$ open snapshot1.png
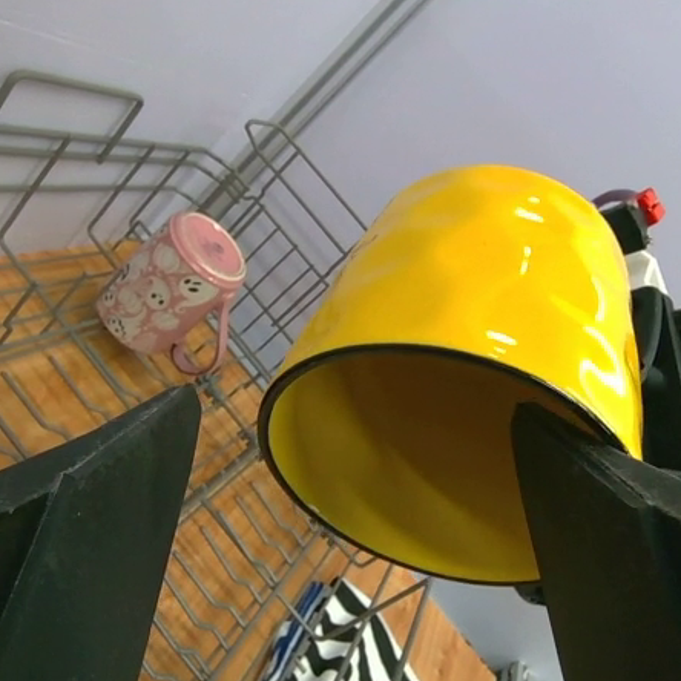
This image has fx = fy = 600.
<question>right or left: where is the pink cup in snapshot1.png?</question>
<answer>left</answer>
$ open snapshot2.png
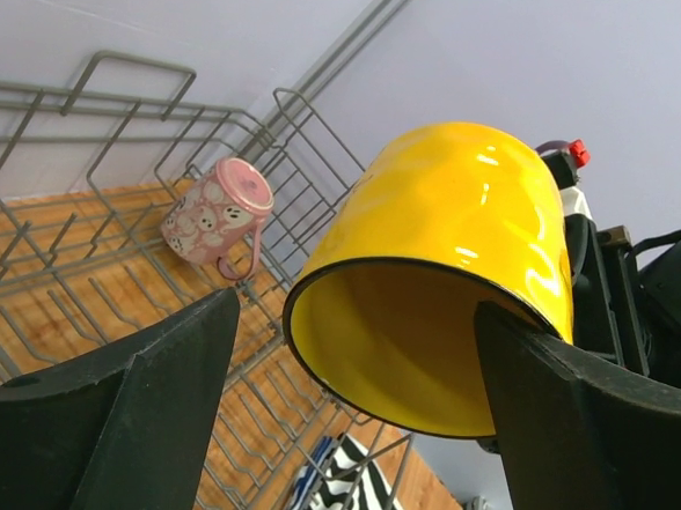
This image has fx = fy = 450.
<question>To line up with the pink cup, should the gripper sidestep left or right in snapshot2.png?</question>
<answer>left</answer>
